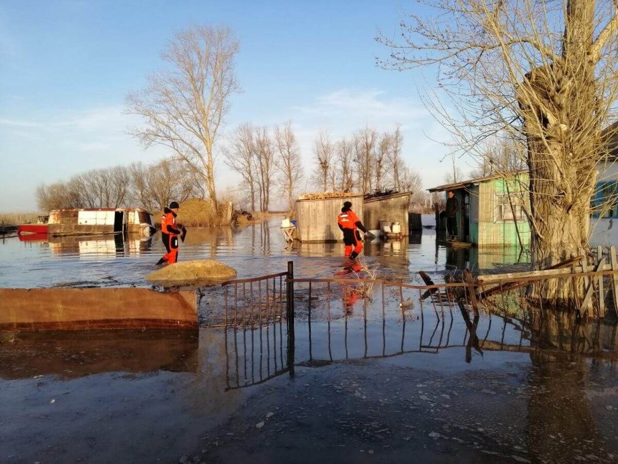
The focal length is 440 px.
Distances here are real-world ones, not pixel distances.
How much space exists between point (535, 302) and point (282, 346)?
4583mm

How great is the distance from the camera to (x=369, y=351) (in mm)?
5410

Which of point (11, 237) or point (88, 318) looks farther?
point (11, 237)

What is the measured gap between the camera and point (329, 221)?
2239cm

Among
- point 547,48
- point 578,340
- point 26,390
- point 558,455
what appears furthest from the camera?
point 547,48

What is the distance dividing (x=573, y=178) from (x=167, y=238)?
966cm

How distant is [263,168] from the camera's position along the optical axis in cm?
6875

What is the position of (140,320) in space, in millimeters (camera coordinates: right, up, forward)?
(-2397, -1259, 6254)

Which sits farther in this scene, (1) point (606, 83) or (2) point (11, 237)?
(2) point (11, 237)

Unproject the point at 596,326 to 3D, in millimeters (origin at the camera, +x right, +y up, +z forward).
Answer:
(4129, -1349, 6297)

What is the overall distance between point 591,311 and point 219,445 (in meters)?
5.99

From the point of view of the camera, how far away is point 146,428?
357cm

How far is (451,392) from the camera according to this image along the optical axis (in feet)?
13.8

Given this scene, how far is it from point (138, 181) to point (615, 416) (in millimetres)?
66285

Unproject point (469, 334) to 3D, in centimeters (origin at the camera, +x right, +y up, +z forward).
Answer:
(222, -142, 604)

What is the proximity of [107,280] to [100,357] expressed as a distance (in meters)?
6.14

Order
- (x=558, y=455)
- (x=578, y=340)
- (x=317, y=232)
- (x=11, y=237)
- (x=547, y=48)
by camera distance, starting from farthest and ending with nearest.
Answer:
(x=11, y=237), (x=317, y=232), (x=547, y=48), (x=578, y=340), (x=558, y=455)

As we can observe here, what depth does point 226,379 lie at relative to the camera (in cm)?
454

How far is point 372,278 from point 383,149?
4839 cm

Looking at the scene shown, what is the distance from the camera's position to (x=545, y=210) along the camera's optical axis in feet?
24.4

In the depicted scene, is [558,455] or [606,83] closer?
[558,455]

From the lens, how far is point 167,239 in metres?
12.1

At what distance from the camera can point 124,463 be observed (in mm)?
3113
